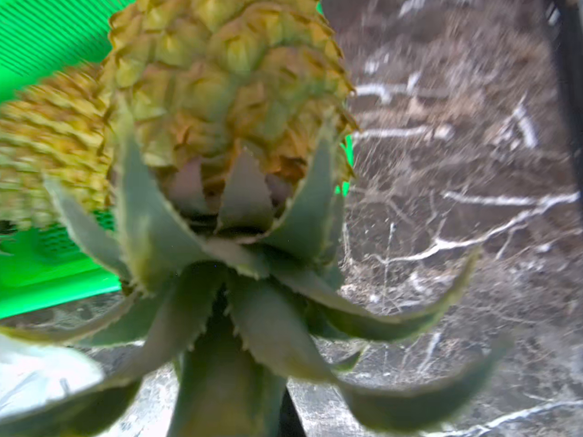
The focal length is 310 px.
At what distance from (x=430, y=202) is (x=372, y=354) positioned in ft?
0.502

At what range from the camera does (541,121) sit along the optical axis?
1.133 ft

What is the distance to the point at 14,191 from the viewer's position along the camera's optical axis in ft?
0.649

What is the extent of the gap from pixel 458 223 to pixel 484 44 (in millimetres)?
166

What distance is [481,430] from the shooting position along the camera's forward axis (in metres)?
0.333

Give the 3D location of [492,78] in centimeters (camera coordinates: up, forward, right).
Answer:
(12.7, 34.4, 18.9)

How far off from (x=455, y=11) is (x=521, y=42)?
0.221 feet

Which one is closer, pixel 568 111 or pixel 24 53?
pixel 24 53

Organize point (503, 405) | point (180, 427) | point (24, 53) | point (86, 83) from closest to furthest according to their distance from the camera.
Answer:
1. point (180, 427)
2. point (86, 83)
3. point (24, 53)
4. point (503, 405)

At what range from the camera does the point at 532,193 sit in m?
0.343

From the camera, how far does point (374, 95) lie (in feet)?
1.102

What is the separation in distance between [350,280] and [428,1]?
0.895 ft

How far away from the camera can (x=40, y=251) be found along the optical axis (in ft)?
0.966

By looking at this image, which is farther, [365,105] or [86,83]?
[365,105]

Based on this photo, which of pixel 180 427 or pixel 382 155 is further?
pixel 382 155

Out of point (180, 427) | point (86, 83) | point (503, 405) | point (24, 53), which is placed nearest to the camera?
point (180, 427)

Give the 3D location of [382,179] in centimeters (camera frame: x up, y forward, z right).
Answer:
(3.7, 33.4, 8.7)

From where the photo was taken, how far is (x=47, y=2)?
0.237 meters

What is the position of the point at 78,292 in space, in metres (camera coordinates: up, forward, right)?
(-0.055, 0.216, -0.169)

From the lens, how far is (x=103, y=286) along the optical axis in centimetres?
21.7

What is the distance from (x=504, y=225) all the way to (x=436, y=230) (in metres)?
0.060

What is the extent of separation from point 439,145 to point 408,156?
0.030 meters

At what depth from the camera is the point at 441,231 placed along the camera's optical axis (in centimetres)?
33.6
